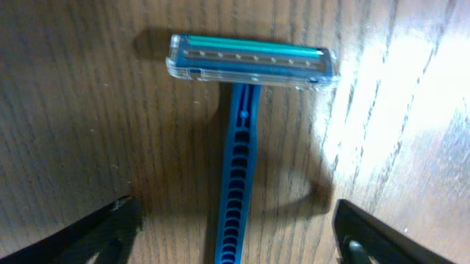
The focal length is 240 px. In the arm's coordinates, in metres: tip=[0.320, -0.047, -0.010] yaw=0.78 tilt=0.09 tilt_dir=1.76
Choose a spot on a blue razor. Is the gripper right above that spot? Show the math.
Blue razor: pixel (252, 63)
Spot straight below the gripper: (232, 218)
Error right in the picture ~ 0.004 m
Error up in the picture ~ 0.061 m
Picture right, in the arm's axes = (cos(yaw), sin(yaw)) = (cos(0.78), sin(0.78)) = (0.711, 0.703)
Picture up, in the arm's axes = (-sin(yaw), cos(yaw)) = (-0.703, 0.711)
Move = error right * picture right + error up * picture up = 0.004 * (0.711, 0.703) + 0.061 * (-0.703, 0.711) = (-0.040, 0.046) m
Goal = tip + move = (0.320, -0.047) + (-0.040, 0.046) = (0.280, -0.001) m
Length of the move = sqrt((-0.040)**2 + 0.046**2) = 0.061 m
Lined up (within 0.02 m)? 0.061 >= 0.02, so no
